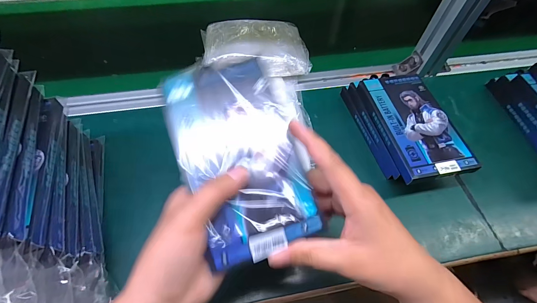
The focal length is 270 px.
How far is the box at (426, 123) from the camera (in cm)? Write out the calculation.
Endpoints: (359, 83), (480, 167)
Real size ≈ 20.2 cm
Size in the image = √((480 − 359)² + (167 − 83)²) = 147 px
Depth = focal length × real size ÷ size in the image = 270 × 20.2 ÷ 147 = 37.1 cm
